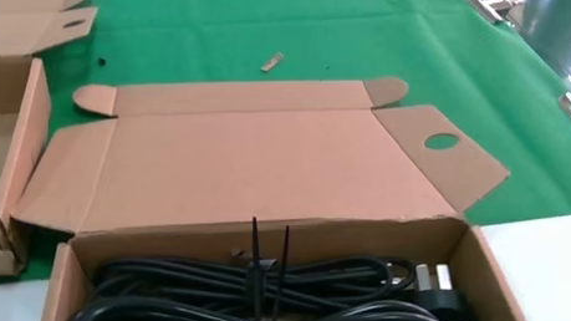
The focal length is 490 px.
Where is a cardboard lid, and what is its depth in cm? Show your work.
Location: (269, 151)
Edges: (40, 161), (474, 143)
Span in pixels = √((474 - 40)² + (161 - 143)²) = 434 px
Actual span ≈ 32.1 cm
Distance from the camera = focal length × actual span / span in pixels = 490 × 32.1 / 434 = 36.2 cm
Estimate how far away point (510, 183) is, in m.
0.406
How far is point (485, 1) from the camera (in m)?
0.607
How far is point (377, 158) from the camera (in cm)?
36.6
